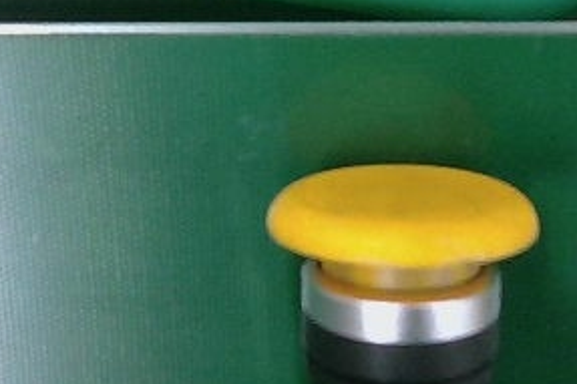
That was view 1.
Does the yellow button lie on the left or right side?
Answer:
right
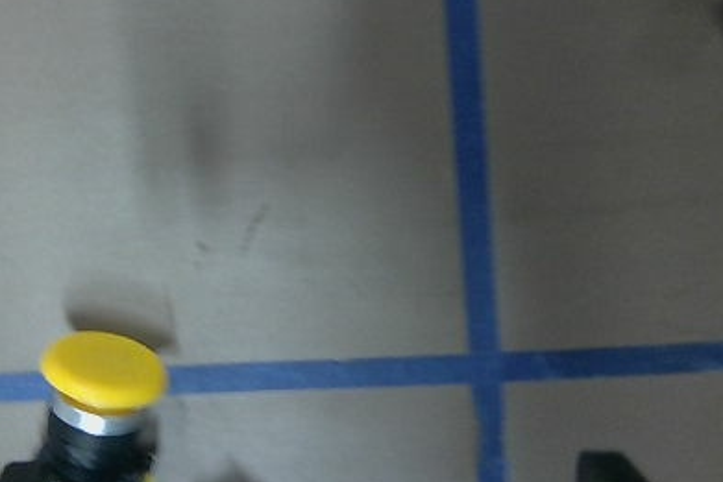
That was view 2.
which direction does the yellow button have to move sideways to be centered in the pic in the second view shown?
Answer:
right
